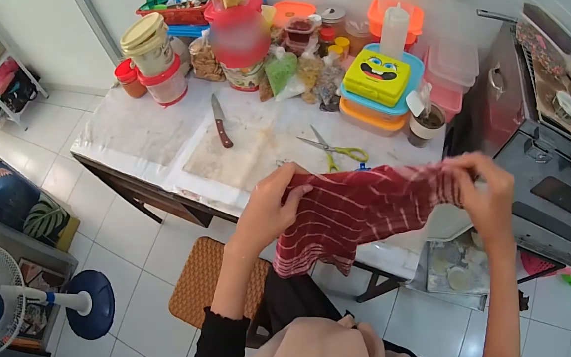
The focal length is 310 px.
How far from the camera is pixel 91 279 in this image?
1.37 m

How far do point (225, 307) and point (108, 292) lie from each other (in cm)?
133.6

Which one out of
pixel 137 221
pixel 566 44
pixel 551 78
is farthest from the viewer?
pixel 137 221

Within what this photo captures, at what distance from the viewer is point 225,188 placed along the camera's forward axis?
28.14 inches

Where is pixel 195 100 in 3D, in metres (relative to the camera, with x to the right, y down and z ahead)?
(-0.265, -0.235, 0.862)

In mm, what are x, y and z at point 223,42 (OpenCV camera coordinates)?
(-151, -337, 689)

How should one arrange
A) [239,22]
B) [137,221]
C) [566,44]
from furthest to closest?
[137,221] → [239,22] → [566,44]

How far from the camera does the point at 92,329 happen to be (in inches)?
48.14

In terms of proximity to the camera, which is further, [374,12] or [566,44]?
[374,12]

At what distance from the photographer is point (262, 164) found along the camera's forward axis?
0.74 metres

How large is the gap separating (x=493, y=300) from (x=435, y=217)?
12.54 inches

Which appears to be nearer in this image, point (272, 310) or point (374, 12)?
point (272, 310)

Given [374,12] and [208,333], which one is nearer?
[208,333]

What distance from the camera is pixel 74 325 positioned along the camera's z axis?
123.8 cm

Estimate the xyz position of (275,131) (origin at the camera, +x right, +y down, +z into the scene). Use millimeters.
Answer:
(-25, -122, 784)

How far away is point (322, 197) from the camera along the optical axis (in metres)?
0.44

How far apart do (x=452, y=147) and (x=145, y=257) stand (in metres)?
1.45

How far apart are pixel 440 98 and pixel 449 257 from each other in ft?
2.28

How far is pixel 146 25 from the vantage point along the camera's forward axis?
2.124ft

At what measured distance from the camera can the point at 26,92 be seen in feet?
6.50

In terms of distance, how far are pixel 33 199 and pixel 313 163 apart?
1370 millimetres

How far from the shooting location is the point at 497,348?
10.84 inches

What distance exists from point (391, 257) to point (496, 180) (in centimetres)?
36.8
